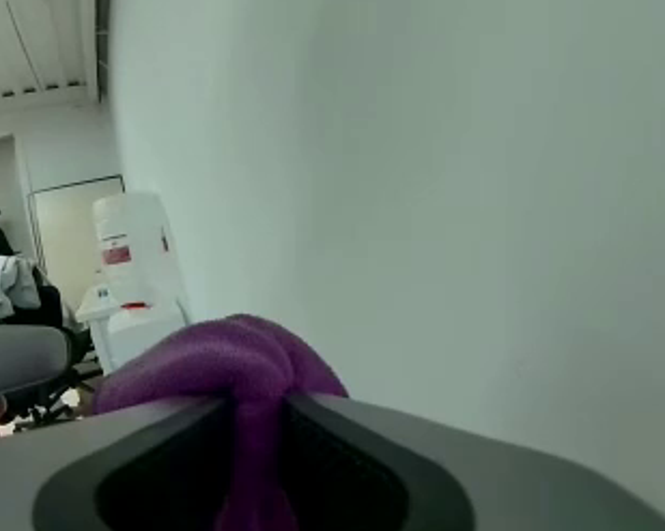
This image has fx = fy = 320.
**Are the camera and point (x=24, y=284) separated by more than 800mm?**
yep

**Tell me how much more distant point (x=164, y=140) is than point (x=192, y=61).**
333mm

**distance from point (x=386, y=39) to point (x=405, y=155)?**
86mm

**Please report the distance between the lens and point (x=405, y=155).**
229mm

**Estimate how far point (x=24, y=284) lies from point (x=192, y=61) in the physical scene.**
1998mm

